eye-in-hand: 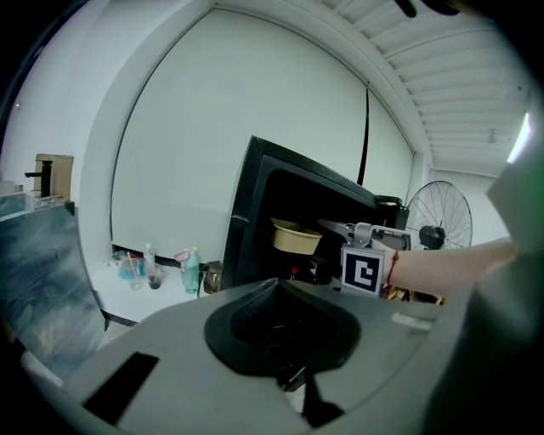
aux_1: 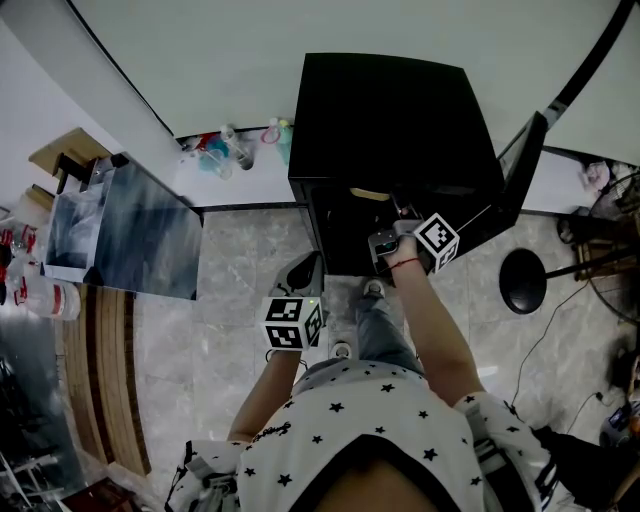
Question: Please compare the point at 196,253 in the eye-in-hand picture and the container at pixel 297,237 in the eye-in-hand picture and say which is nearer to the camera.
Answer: The container at pixel 297,237 in the eye-in-hand picture

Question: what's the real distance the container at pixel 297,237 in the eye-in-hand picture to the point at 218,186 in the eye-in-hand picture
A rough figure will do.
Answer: 55 cm

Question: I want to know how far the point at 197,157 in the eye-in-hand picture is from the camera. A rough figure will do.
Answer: 57 cm

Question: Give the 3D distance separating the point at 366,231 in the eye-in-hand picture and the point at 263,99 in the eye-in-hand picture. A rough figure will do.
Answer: 87 cm

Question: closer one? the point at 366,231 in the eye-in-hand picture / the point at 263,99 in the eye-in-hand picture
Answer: The point at 366,231 in the eye-in-hand picture

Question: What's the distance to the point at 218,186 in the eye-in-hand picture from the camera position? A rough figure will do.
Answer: 64 cm

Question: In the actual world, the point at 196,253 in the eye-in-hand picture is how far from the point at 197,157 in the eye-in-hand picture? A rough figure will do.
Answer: 50 cm

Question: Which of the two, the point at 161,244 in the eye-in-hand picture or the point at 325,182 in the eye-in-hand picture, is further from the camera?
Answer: The point at 161,244 in the eye-in-hand picture

